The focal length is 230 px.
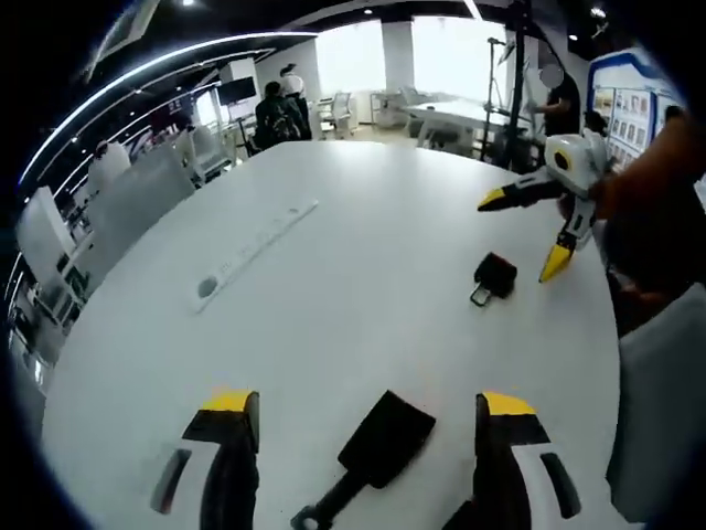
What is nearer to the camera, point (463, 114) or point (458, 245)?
point (458, 245)

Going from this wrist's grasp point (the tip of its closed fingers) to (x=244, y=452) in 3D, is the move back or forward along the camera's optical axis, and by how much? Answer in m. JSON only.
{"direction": "back", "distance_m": 0.055}

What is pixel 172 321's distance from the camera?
27.8 cm

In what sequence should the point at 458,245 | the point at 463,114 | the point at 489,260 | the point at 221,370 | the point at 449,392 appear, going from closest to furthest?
the point at 449,392, the point at 221,370, the point at 489,260, the point at 458,245, the point at 463,114

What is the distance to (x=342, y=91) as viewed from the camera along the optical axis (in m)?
3.427

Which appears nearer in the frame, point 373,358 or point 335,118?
point 373,358

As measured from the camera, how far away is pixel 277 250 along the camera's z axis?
14.25 inches

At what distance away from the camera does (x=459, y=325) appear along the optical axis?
0.249 metres

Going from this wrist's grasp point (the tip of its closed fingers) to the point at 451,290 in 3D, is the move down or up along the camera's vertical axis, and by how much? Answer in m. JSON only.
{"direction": "up", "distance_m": 0.048}

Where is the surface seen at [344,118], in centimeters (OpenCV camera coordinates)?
(-34.6, -287.5, 336.4)

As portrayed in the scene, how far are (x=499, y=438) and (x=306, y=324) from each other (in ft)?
0.778

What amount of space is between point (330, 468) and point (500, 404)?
164 millimetres

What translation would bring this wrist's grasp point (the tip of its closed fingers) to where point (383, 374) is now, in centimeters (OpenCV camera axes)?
(1.5, 3.3, 10.5)

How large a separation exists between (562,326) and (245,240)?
20.91 inches

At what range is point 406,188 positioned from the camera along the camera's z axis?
1.537 ft

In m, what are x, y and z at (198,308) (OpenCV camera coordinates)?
(-0.257, 0.040, 0.293)

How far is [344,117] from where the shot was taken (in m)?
3.352

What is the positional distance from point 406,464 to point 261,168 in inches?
33.87

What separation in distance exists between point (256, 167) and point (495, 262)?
815 millimetres

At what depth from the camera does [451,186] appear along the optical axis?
1.550 ft

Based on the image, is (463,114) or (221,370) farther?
(463,114)

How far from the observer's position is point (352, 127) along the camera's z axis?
3712 millimetres

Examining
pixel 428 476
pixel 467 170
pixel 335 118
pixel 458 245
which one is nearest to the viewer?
pixel 428 476

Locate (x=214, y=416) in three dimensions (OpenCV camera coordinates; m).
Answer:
(-0.061, 0.055, 0.069)

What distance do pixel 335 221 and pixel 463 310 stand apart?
0.855 ft

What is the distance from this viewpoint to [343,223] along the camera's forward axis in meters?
0.392

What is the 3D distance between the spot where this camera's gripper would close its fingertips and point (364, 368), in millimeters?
115
